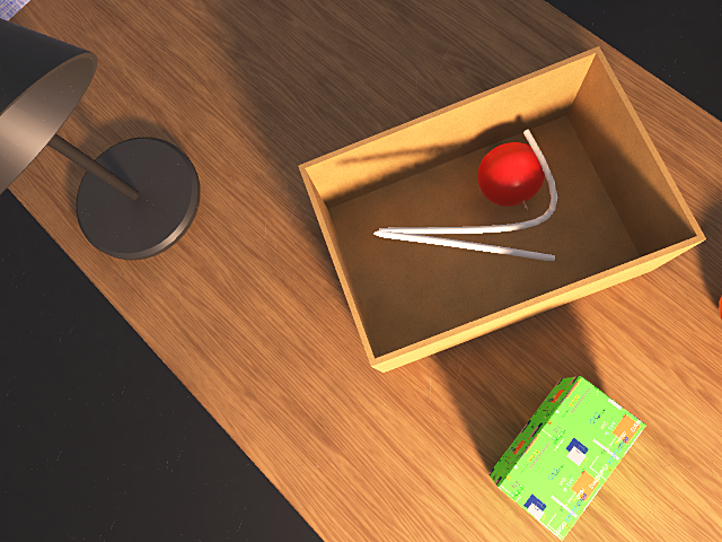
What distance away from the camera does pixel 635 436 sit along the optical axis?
0.472 meters

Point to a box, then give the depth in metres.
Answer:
(565, 453), 0.476 metres

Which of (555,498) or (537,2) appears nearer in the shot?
(555,498)

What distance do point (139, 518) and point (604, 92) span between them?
1529 mm

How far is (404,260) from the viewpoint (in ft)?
2.012

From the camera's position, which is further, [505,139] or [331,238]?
[505,139]

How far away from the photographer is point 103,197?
0.660 metres

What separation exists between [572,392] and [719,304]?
193 mm

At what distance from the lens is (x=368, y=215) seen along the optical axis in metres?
0.630

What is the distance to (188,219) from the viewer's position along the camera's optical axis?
64.5cm

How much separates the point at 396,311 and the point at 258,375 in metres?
0.166

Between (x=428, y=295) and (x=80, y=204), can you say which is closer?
(x=428, y=295)

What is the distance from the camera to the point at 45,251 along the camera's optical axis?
171.7cm

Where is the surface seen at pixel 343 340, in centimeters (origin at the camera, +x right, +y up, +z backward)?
(-1.9, -7.5, -60.5)

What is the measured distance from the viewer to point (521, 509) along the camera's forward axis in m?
0.546

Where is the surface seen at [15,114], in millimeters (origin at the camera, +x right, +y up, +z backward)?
(-174, 79, -280)

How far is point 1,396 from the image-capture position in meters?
1.629

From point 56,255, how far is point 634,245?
1.659m
